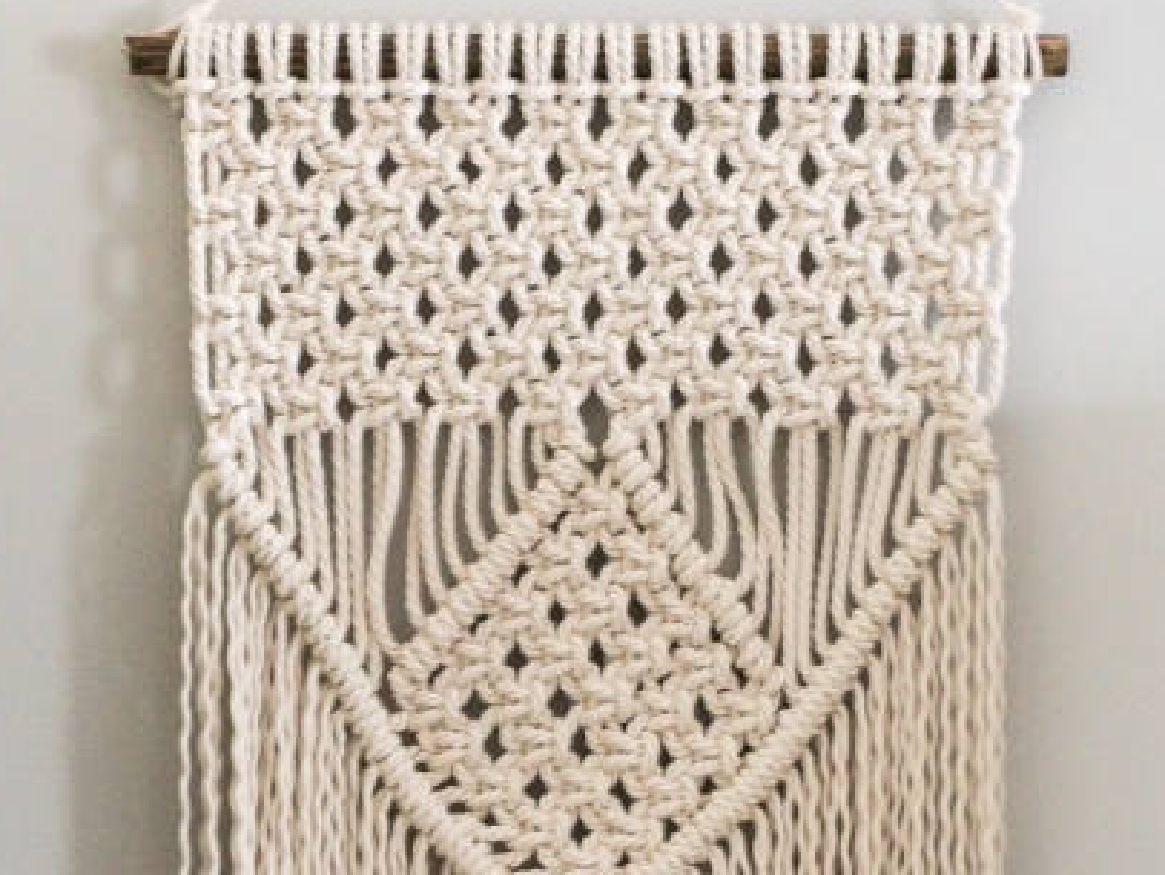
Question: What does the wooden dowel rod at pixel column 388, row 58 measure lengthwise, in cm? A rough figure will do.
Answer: about 37 cm

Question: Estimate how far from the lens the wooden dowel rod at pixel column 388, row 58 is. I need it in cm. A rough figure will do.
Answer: about 152 cm

